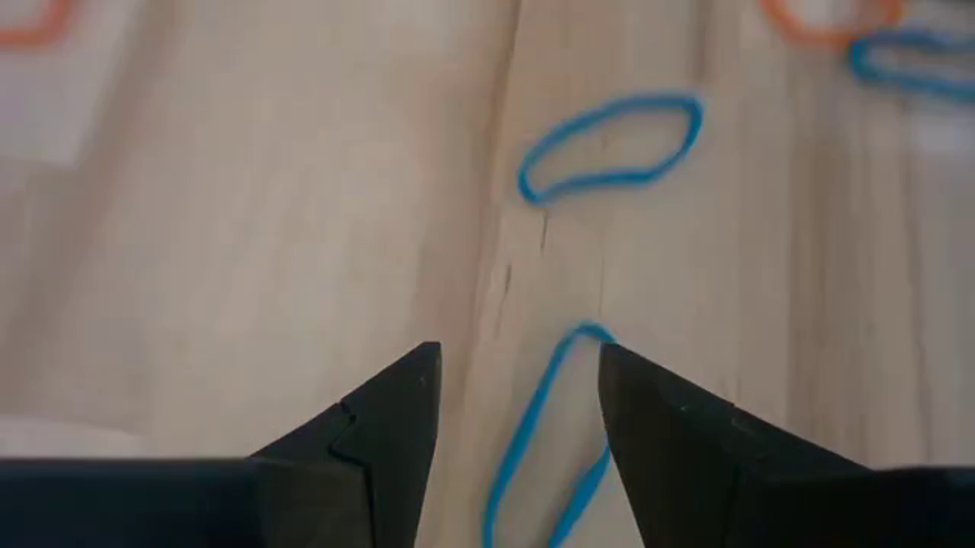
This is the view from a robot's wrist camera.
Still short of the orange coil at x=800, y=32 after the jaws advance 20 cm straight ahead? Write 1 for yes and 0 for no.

0

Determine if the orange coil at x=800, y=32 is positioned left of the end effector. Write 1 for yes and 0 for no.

0

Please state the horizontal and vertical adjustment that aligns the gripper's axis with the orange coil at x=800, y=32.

right by 12.3 cm / up by 8.0 cm

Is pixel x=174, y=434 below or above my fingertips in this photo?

below

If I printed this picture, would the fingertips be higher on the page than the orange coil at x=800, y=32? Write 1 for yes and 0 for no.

0

